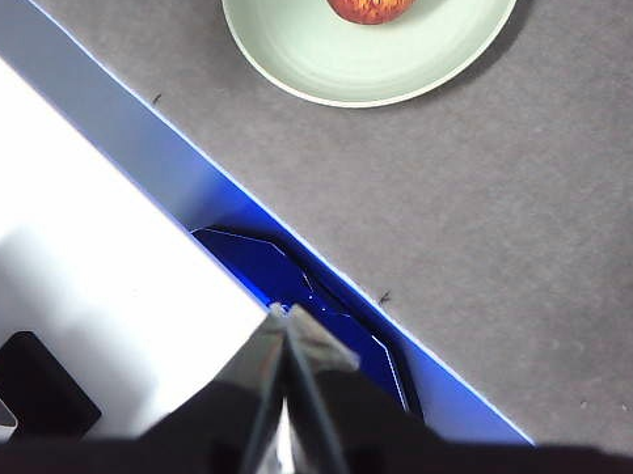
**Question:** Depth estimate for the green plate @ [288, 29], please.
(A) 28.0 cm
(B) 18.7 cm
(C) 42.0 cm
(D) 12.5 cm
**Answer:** C

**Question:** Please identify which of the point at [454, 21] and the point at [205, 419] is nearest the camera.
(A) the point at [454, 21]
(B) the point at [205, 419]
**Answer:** B

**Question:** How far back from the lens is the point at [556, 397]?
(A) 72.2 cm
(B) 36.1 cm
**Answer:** B

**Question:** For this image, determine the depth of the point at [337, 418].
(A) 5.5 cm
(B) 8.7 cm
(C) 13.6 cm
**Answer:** B

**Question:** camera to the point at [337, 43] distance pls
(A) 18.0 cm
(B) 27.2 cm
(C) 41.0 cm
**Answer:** C

